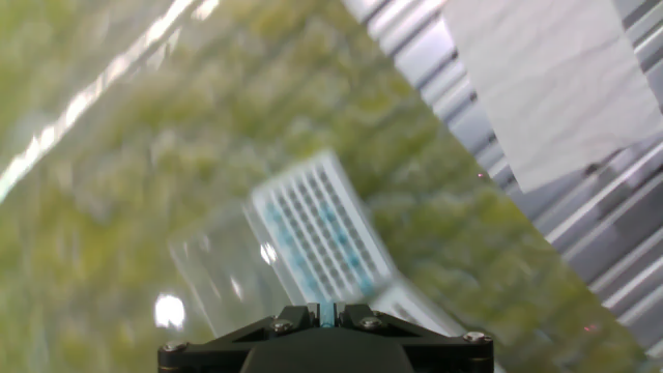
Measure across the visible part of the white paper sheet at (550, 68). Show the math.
Actual size ≈ 13.4 cm
Edge pixels: (480, 100), (623, 35)
Apparent size = √((623 - 480)² + (100 - 35)²) = 157 px
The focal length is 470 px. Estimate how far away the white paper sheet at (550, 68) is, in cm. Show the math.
Distance = focal length × actual size / apparent size = 470 × 13.4 / 157 = 40.1 cm
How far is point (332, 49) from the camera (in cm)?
44.4
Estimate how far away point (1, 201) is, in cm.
49.2
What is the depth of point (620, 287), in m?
0.429
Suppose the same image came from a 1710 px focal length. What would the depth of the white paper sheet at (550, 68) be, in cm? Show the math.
Distance = focal length × actual size / apparent size = 1710 × 13.4 / 157 = 145.9 cm
